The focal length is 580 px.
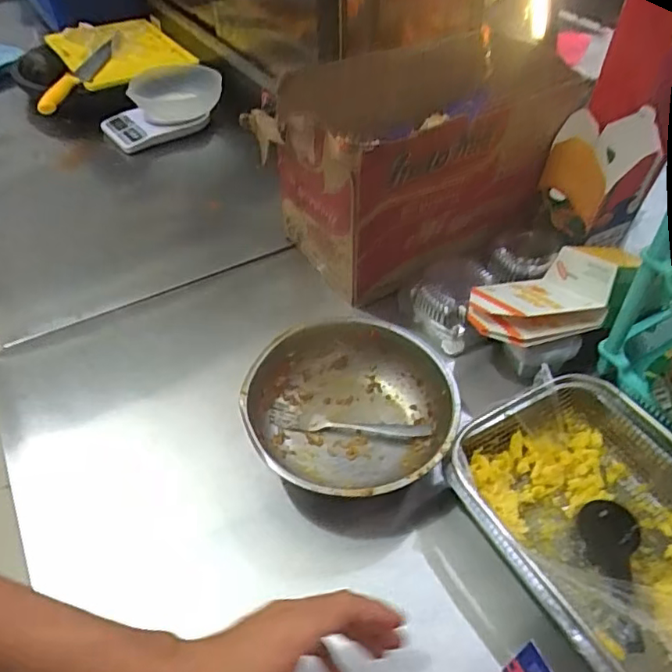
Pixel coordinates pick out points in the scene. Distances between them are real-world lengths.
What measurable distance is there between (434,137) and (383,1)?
1.198 feet

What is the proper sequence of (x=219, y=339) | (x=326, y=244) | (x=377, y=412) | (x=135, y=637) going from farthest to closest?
(x=219, y=339) > (x=326, y=244) > (x=377, y=412) > (x=135, y=637)

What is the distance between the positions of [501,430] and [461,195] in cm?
31.8

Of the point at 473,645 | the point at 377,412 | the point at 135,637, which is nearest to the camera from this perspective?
the point at 135,637

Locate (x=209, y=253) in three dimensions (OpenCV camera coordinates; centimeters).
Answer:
(-24.2, -15.8, 111.1)

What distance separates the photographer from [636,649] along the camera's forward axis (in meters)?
0.481

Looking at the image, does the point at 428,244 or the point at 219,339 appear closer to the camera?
the point at 428,244

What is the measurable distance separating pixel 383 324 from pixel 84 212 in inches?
28.41

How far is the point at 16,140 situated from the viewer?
1.150m

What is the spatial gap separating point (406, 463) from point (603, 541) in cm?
19.8

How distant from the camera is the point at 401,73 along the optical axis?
0.906 m

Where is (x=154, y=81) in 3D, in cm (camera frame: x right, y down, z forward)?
(-35.2, -49.3, 112.0)

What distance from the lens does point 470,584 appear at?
579 millimetres

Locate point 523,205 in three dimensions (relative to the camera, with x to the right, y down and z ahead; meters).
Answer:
(0.272, -0.189, 0.840)

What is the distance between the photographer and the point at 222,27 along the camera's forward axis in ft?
4.599

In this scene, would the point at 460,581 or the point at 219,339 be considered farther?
the point at 219,339

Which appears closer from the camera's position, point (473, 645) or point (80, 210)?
point (473, 645)

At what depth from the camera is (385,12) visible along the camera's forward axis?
91.2 centimetres

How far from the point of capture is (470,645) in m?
0.538

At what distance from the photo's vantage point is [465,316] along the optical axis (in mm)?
723

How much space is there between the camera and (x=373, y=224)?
0.718 metres

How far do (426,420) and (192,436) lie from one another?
0.271 metres

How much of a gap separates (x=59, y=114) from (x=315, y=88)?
0.577 metres
